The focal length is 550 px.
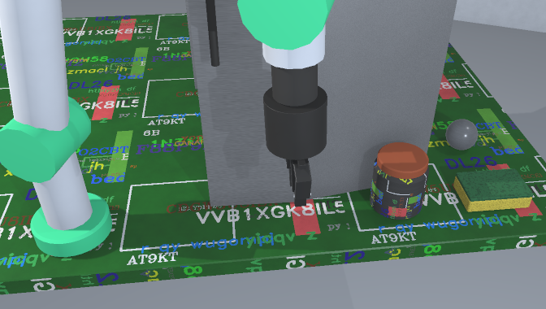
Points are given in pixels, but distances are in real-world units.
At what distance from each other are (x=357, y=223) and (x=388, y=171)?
0.10 meters

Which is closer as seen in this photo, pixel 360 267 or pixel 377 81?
pixel 377 81

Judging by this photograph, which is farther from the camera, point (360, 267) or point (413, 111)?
point (360, 267)

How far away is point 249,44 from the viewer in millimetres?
723

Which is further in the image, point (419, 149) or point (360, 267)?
point (360, 267)

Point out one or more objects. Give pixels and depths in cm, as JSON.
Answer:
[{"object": "jar", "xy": [399, 180], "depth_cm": 81.2}, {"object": "ball", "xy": [461, 134], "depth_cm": 97.1}, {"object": "sponge", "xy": [492, 189], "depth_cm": 87.3}]

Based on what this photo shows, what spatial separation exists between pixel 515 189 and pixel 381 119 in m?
0.25

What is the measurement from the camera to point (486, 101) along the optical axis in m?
1.14

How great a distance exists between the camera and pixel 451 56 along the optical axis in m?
1.31

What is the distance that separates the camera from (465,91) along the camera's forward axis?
1.18m

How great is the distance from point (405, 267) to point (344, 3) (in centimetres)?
126.4

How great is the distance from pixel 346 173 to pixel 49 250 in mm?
464

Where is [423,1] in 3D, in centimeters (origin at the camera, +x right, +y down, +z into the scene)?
(20.5, -20.8, 73.9)

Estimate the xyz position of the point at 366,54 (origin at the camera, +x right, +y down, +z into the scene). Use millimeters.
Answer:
(132, -141, 766)

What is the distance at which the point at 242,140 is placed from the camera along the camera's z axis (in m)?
0.81

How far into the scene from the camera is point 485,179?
35.19 inches

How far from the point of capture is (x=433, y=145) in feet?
3.34

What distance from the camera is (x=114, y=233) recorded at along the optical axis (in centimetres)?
84.8
